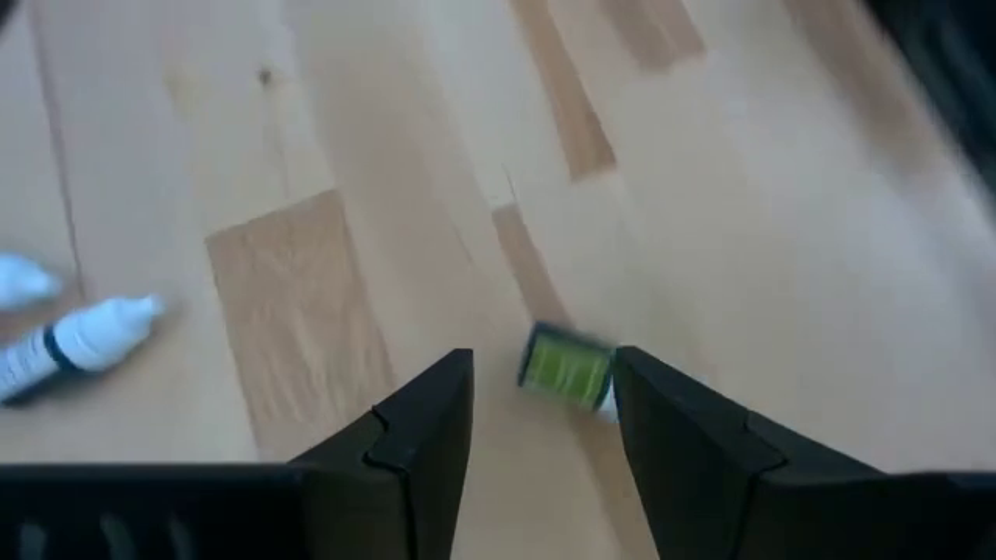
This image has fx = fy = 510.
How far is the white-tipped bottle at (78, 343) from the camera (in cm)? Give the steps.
True size ≈ 1.8 cm
Edges: (67, 315), (89, 372)
Apparent size = √((89 − 67)² + (372 − 315)²) = 61 px
Depth = focal length × true size / apparent size = 510 × 1.8 / 61 = 15.0 cm
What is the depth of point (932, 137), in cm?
15.7
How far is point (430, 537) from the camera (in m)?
0.069
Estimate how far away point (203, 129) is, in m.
0.172
